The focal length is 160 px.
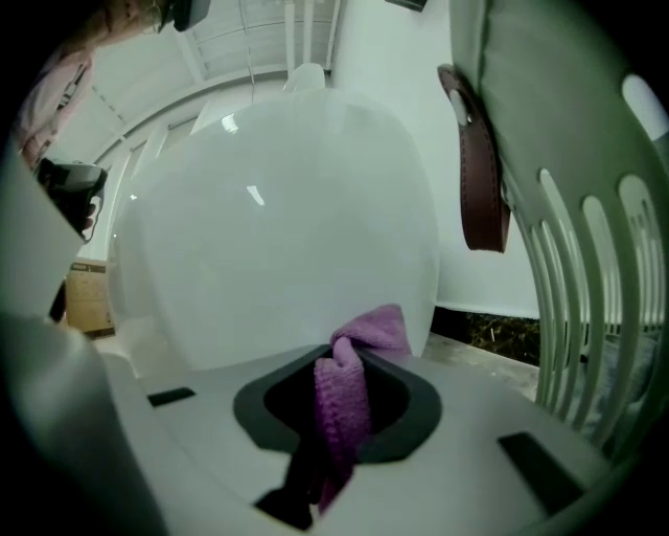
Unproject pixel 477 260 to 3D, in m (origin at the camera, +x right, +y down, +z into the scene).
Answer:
(0.325, -0.014, 0.304)

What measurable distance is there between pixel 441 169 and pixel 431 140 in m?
0.105

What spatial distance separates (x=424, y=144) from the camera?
1.269ft

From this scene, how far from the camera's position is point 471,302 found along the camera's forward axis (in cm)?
32.6

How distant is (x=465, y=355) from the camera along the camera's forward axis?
0.939 feet

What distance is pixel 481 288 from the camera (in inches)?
11.79

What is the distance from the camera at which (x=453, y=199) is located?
34.0 cm

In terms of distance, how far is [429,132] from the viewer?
1.171ft

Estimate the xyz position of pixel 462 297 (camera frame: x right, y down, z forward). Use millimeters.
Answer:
(326, 85, 353)

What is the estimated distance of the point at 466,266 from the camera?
0.334 metres

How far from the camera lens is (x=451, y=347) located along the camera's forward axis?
34.0cm
